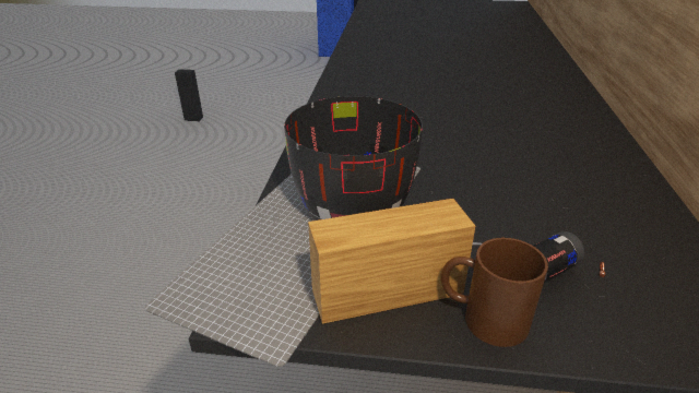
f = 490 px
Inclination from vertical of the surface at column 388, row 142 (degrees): 8
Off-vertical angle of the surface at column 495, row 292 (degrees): 0
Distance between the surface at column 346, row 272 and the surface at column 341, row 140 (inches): 13.5
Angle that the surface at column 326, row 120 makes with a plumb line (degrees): 3
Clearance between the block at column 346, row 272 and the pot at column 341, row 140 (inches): 2.9
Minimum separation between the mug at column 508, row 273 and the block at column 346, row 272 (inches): 0.3
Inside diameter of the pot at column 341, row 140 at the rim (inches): 8.0
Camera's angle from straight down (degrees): 56
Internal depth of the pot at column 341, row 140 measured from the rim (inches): 5.7
